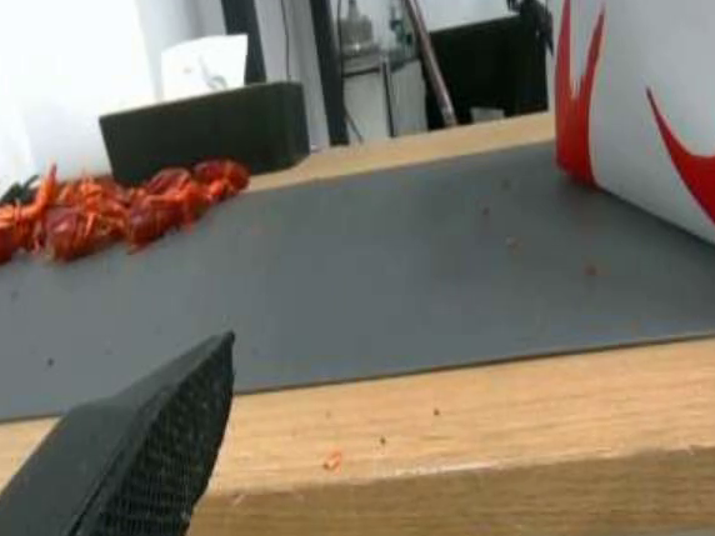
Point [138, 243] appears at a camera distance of fifty-three centimetres.
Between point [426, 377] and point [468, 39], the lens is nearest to point [426, 377].
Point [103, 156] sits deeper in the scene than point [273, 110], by fourteen centimetres.
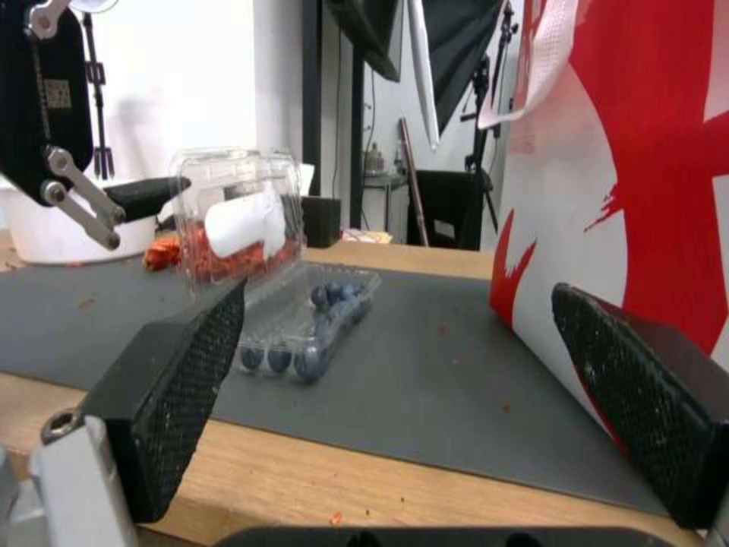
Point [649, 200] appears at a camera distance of twenty centimetres.
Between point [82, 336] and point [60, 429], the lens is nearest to point [60, 429].
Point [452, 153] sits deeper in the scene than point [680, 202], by two hundred fifty-two centimetres.
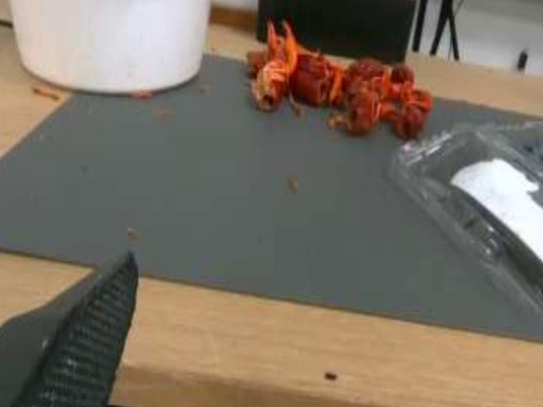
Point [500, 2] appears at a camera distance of two hundred seventy-one centimetres.
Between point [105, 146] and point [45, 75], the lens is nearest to point [105, 146].
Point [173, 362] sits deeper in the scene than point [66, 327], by fifteen centimetres.
